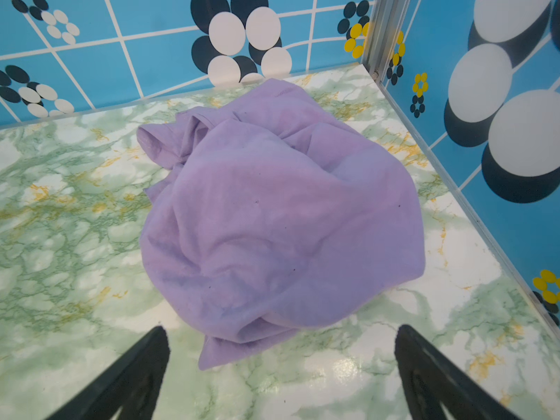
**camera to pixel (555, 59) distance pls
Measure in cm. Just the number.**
20

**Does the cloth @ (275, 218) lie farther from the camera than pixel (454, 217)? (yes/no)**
no

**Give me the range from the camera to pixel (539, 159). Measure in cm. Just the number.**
23

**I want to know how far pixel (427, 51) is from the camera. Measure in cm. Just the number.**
33

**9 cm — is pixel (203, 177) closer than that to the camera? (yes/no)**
no

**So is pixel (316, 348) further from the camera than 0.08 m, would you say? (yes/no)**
yes

